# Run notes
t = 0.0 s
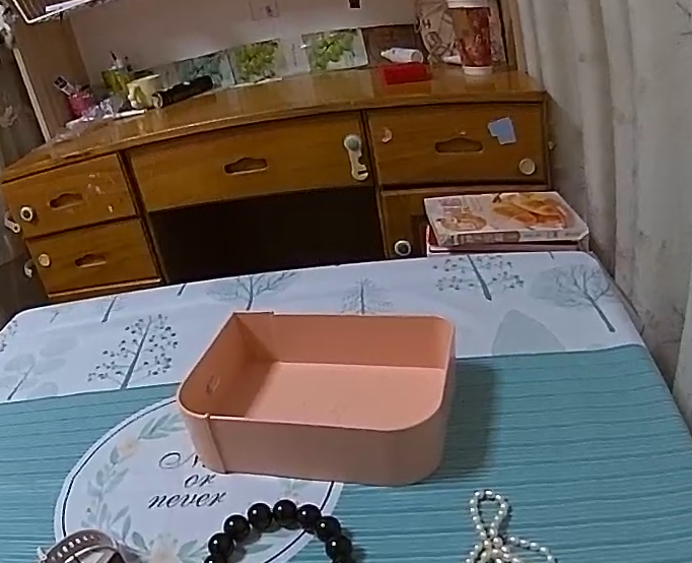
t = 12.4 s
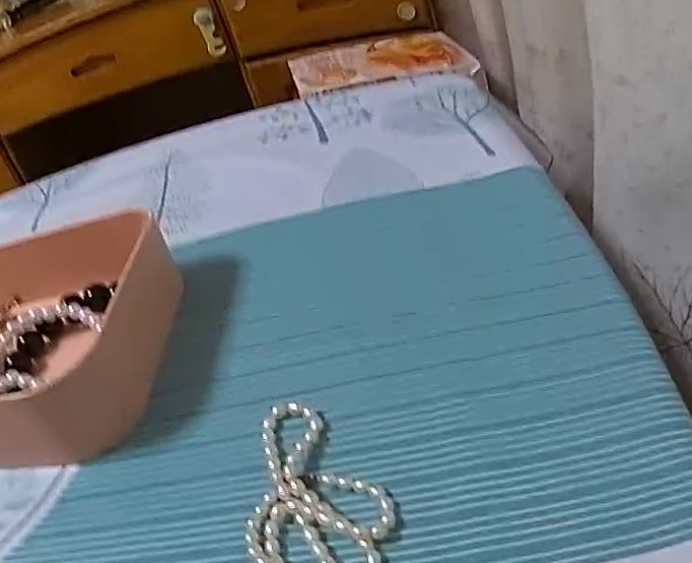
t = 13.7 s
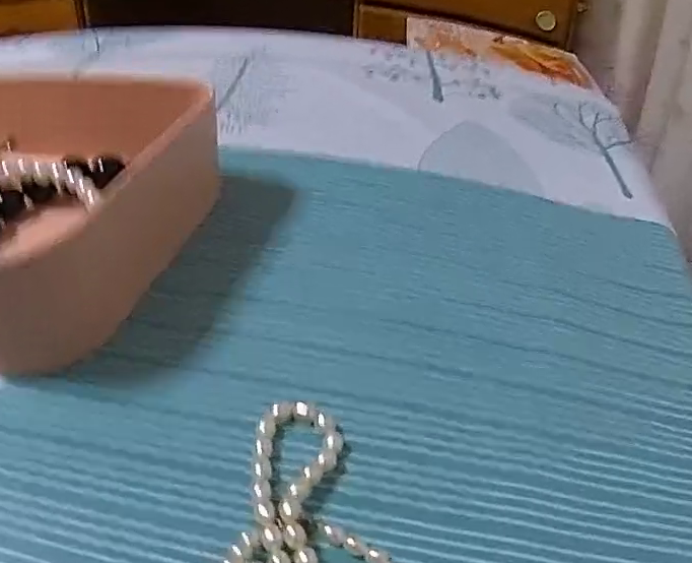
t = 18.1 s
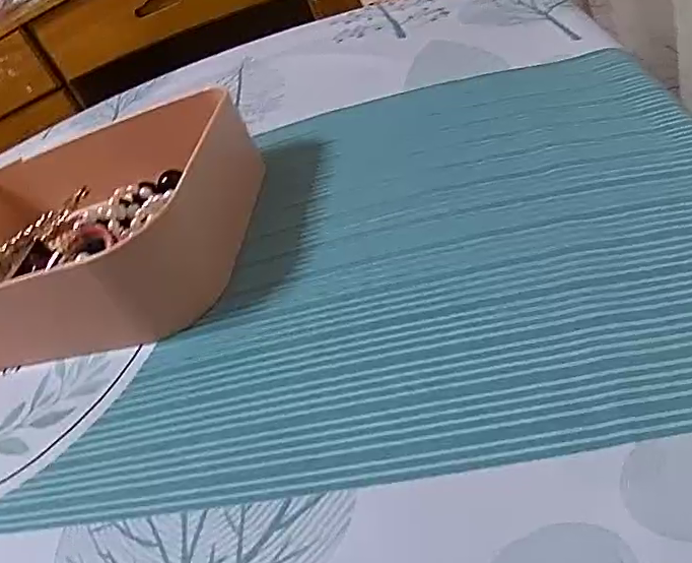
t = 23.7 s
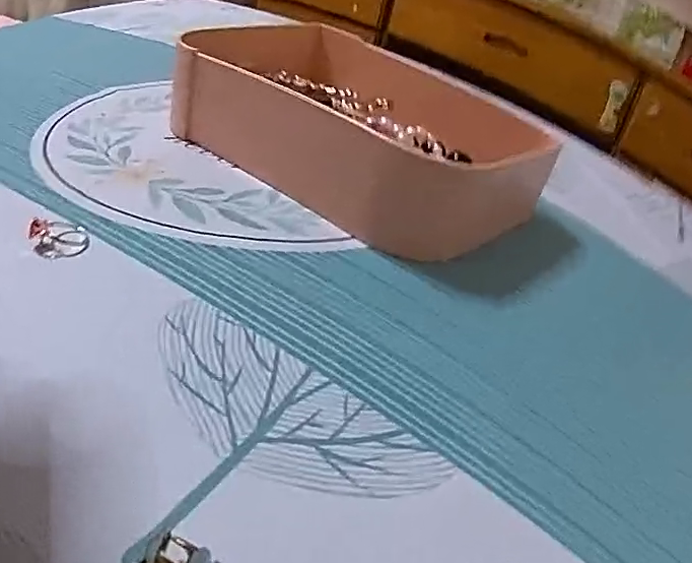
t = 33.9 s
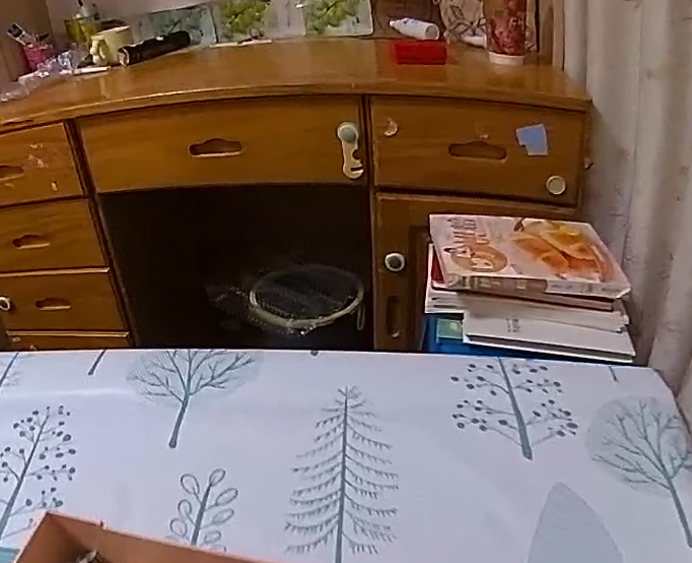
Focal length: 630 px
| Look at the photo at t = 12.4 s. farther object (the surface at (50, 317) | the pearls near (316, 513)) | the surface at (50, 317) |
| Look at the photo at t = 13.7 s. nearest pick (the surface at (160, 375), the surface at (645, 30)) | the surface at (160, 375) |
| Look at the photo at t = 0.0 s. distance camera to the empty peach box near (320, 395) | 45.7 cm |
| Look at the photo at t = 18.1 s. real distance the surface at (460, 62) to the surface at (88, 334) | 25.2 cm |
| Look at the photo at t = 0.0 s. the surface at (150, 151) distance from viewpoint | 124.7 cm |
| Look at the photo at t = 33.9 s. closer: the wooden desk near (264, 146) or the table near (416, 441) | the table |
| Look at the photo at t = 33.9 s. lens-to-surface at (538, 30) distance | 112.7 cm |
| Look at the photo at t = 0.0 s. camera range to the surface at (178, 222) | 142.2 cm |
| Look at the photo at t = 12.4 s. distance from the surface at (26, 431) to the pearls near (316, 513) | 12.5 cm |
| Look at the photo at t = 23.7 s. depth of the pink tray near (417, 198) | 24.1 cm |
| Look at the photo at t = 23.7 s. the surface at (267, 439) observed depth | 16.2 cm |
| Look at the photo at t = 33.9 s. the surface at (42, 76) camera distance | 126.1 cm |
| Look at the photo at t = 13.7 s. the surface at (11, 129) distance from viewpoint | 26.7 cm |
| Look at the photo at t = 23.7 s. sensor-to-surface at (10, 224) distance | 21.8 cm |
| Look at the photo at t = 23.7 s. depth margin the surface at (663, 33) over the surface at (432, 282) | 108.0 cm |
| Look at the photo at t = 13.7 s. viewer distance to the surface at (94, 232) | 16.5 cm |
